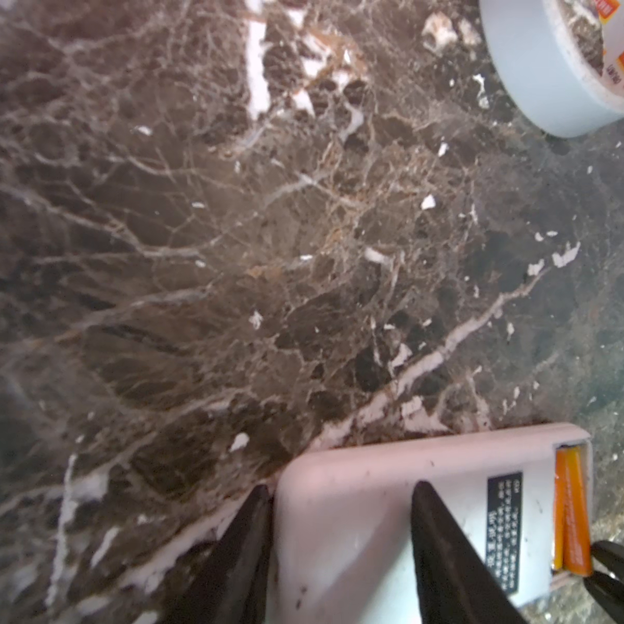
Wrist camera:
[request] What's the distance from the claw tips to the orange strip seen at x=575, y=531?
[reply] 9.7 cm
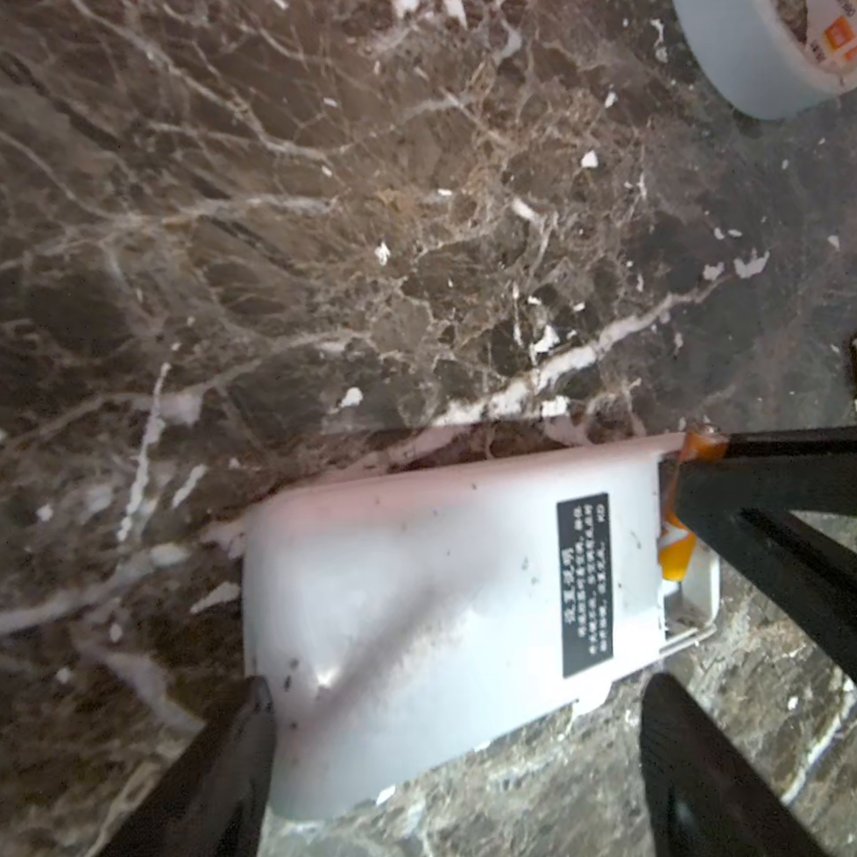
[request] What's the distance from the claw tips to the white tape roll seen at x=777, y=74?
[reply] 19.6 cm
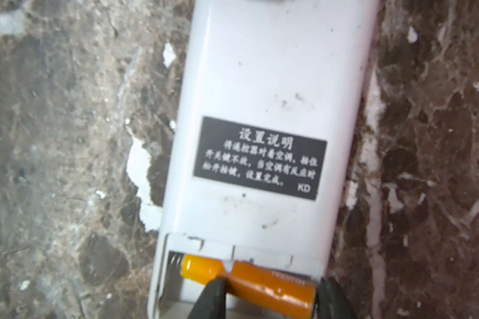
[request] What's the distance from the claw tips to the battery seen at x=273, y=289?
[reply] 0.6 cm
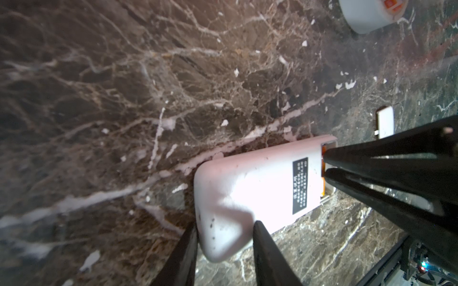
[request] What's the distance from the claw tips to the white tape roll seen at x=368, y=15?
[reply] 20.7 cm
